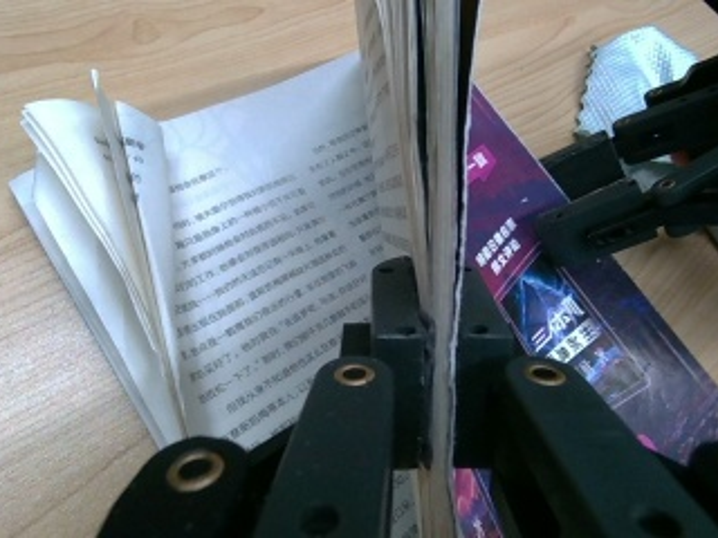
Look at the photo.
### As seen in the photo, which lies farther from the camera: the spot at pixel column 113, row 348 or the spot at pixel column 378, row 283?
the spot at pixel column 113, row 348

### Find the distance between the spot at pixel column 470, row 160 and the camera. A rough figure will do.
about 21 cm

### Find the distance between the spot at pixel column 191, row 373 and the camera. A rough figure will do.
about 16 cm

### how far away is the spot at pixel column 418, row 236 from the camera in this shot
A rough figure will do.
about 9 cm

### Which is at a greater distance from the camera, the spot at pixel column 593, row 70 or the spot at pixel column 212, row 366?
the spot at pixel column 593, row 70

